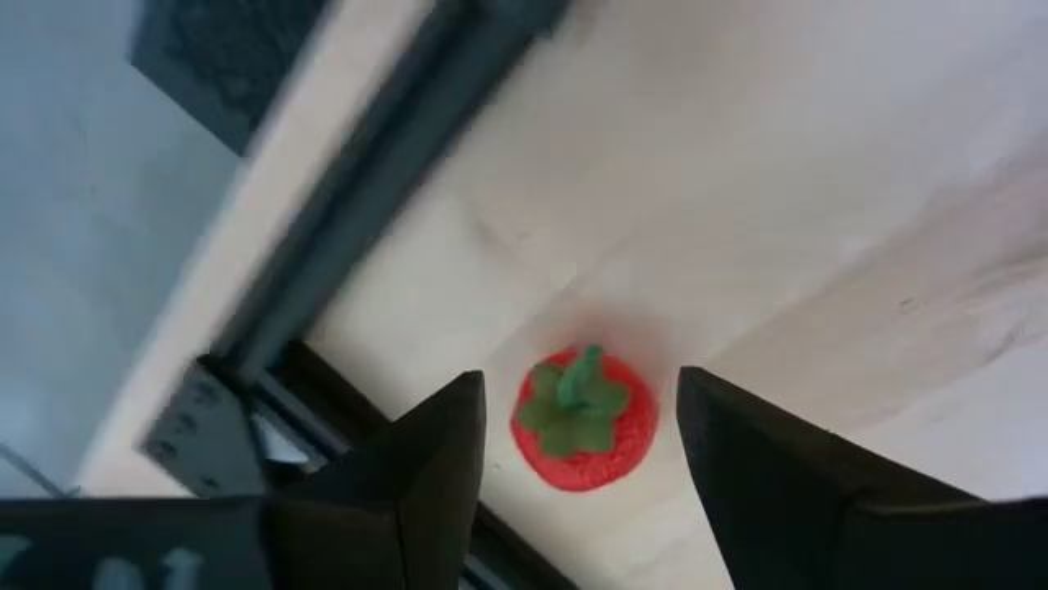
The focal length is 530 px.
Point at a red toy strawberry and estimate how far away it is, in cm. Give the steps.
Position in the image: (583, 420)
Opposite edges: (533, 369), (631, 468)
Span in the image = √((631 - 533)² + (468 - 369)²) = 139 px
Real span ≈ 3.7 cm
Depth = focal length × real span / span in the image = 530 × 3.7 / 139 = 14.1 cm
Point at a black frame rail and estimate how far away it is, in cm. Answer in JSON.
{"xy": [259, 369], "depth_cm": 17.5}
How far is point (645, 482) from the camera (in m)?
0.175
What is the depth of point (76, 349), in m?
1.402
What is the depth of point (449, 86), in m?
0.123
